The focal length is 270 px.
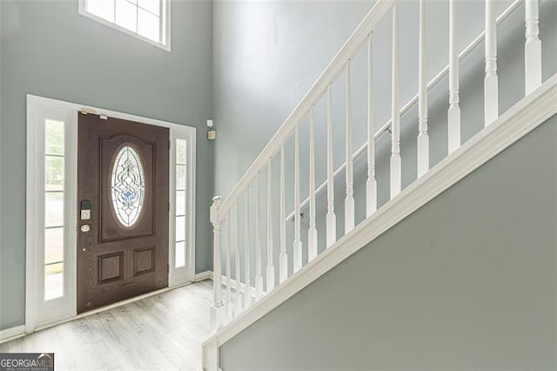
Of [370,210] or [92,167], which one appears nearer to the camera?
[370,210]

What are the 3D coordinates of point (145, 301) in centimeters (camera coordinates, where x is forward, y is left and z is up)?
(307, 151, -132)

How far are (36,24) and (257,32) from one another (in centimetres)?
215

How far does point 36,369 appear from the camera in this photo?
6.72 ft

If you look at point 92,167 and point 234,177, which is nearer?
point 92,167

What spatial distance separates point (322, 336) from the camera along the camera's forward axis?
138cm

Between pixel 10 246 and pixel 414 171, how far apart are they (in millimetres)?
3417

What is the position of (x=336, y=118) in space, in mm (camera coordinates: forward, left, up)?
(2520, -539, 620)

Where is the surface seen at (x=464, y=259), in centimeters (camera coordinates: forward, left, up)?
(101, -70, -28)

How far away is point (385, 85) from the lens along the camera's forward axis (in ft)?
7.32

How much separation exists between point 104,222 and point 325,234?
234 centimetres

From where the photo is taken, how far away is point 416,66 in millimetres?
2078

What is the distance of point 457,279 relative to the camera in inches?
40.4

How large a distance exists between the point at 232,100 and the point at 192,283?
2508 millimetres

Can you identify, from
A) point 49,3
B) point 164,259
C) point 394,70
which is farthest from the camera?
point 164,259

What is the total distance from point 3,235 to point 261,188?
7.67ft

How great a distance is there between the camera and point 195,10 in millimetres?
3693

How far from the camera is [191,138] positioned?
369 centimetres

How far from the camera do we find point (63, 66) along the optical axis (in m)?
2.61

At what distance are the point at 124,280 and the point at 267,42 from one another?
10.5 ft

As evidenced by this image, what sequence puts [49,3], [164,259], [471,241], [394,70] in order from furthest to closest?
[164,259] > [49,3] > [394,70] > [471,241]

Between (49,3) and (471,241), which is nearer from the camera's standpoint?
(471,241)

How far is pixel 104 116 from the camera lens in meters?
2.89
